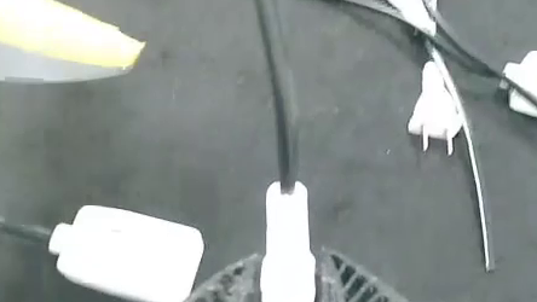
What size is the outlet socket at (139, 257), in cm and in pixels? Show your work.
Physical size ≈ 6.2 cm
Edge pixels: (52, 235), (196, 272)
Size in the image = √((196 - 52)² + (272 - 235)²) = 149 px
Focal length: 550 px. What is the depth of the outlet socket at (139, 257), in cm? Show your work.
Distance from the camera = focal length · physical size / size in the image = 550 · 6.2 / 149 = 22.9 cm
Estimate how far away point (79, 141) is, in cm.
24.8
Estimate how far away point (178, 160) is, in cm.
25.3
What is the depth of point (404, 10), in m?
0.31
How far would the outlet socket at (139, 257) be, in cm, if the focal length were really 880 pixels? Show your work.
Distance from the camera = focal length · physical size / size in the image = 880 · 6.2 / 149 = 36.6 cm
